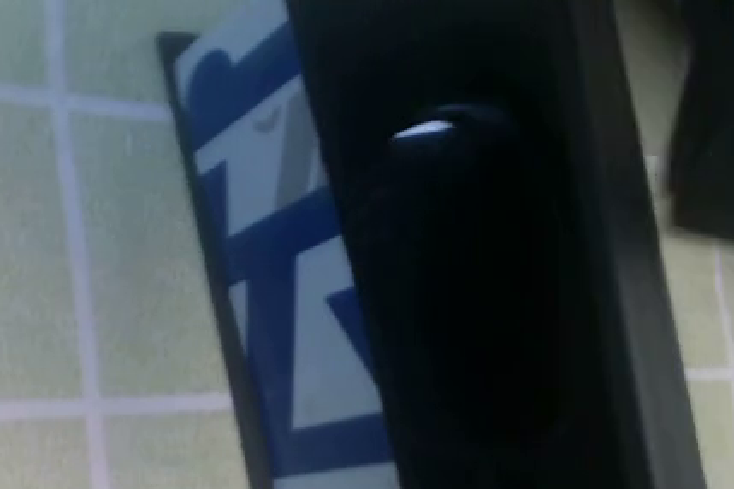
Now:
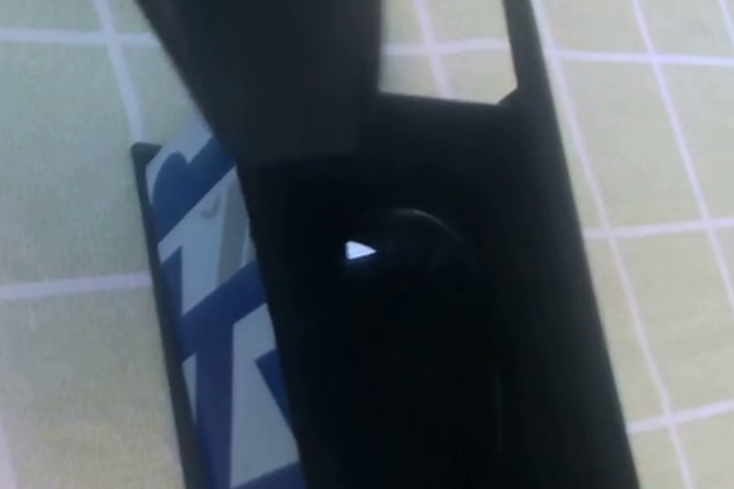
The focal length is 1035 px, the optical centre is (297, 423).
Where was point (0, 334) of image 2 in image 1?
[95, 149]
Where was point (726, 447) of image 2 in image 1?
out of view
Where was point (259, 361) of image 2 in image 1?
moved
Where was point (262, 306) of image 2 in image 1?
moved
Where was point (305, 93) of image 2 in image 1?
moved
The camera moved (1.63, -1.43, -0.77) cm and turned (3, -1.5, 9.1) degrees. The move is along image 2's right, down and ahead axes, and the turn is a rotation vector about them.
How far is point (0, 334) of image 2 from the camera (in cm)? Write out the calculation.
Same point in image 1: (95, 149)
Lens distortion: small
With the camera's turn undone = (95, 149) rotated by (-3, 1.5, -9.1) degrees = (89, 240)
Disparity in y = 240 - 334 = -94 px
Pixels from centre = 240 - 423 = -183 px
Depth = (focal length · move down - pixels from centre · move ahead) / disparity = (1035 · (-1.43) - (-183) · (-0.77)) / (-94) = (-1480.05 - 140.91) / (-94) = -1620.96 / (-94) = 17.2 cm
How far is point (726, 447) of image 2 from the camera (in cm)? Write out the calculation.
Same point in image 1: out of view, so can't triangulate
Depth by eye ≈ 25.5 cm
